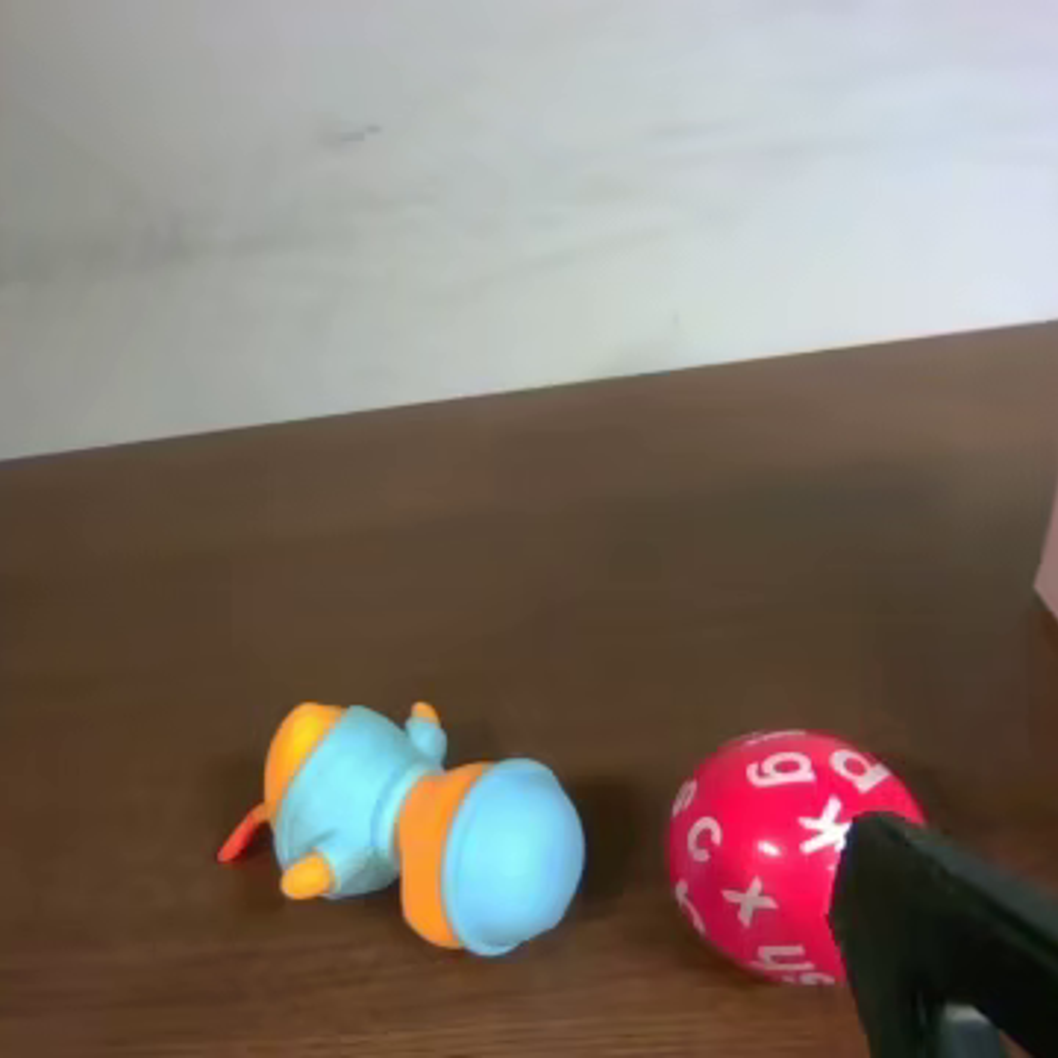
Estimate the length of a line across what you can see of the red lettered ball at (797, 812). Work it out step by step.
Real span ≈ 6.3 cm
Edges: (727, 954), (836, 736)
Apparent span = √((836 - 727)² + (954 - 736)²) = 244 px
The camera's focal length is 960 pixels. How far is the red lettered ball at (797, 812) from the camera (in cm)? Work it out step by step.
Depth = focal length · real span / apparent span = 960 · 6.3 / 244 = 24.8 cm
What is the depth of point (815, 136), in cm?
54.2
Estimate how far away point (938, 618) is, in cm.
36.4
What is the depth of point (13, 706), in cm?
40.8
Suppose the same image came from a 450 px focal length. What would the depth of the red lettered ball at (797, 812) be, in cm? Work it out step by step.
Depth = focal length · real span / apparent span = 450 · 6.3 / 244 = 11.6 cm
